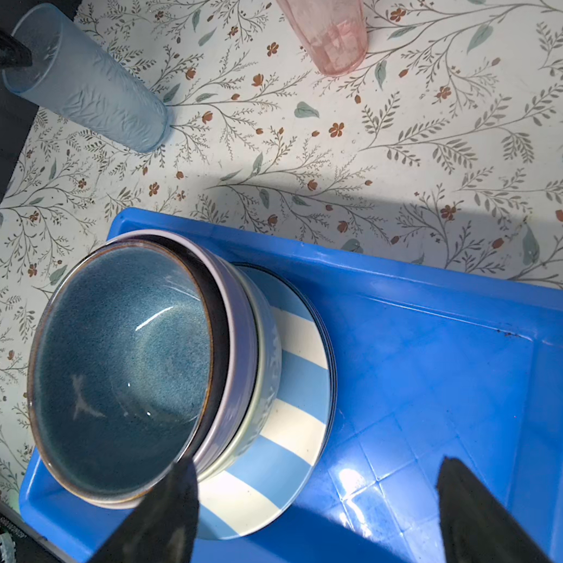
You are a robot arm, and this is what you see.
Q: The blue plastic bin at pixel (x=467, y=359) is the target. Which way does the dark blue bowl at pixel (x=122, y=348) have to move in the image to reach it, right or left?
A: right
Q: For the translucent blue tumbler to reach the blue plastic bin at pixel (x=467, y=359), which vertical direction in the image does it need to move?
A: down
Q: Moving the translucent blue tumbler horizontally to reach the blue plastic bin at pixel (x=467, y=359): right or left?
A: right
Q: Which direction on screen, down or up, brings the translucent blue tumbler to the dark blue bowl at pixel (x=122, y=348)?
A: down
